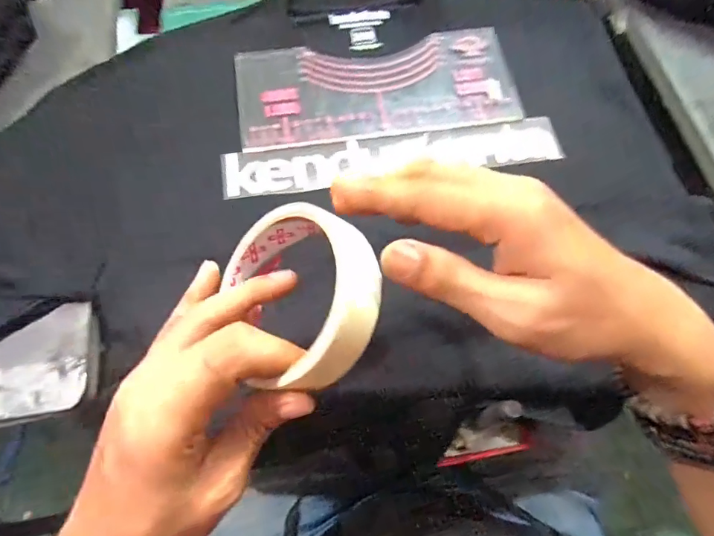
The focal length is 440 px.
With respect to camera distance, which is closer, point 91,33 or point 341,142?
point 341,142

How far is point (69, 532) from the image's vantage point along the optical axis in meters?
0.198

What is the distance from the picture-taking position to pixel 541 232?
0.188 metres

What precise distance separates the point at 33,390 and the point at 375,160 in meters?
0.315

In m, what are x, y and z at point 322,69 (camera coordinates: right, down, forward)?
(-0.033, -0.191, 0.428)

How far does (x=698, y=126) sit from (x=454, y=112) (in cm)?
23.9

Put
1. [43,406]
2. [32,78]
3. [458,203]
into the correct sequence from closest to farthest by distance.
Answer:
[458,203] < [43,406] < [32,78]

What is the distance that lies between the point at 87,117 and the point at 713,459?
1.782ft

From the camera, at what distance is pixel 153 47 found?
44.9 centimetres

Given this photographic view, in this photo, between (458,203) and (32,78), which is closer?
(458,203)

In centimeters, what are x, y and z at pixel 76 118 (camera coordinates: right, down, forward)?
(-27.0, -14.4, 42.8)

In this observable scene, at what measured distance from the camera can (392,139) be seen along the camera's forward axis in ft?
1.322

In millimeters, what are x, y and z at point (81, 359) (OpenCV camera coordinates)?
(-204, 67, 328)

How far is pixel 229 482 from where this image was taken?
197 millimetres

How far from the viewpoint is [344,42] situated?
0.454 meters

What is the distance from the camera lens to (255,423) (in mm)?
202

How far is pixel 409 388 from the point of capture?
471 mm

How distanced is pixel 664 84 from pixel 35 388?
0.628m

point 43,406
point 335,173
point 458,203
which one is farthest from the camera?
point 335,173

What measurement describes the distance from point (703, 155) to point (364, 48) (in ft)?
1.136

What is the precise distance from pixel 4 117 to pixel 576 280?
0.488 metres

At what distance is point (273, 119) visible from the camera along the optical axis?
40.6 cm

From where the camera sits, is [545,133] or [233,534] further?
[233,534]
